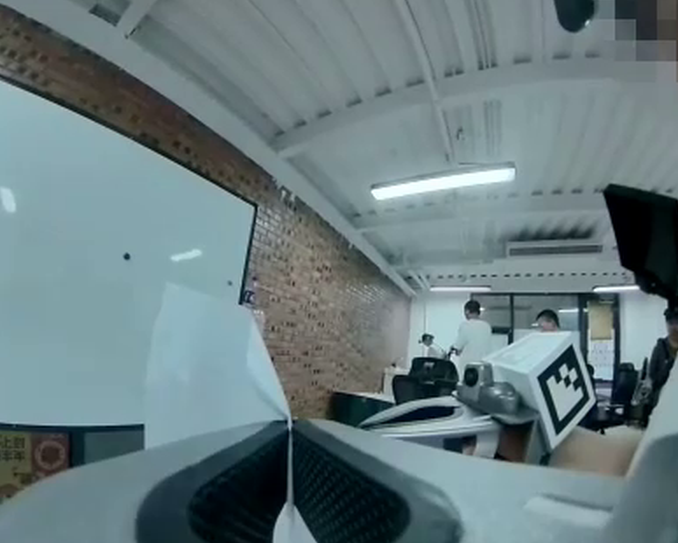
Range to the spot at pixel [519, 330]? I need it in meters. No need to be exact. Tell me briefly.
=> The depth is 5.3 m.
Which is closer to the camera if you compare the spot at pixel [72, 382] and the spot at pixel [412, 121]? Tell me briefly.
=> The spot at pixel [72, 382] is nearer.
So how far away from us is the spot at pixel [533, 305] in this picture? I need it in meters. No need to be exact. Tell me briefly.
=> I'd estimate 5.2 m.
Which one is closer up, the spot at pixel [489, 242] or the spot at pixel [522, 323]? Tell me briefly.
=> It's the spot at pixel [489, 242].
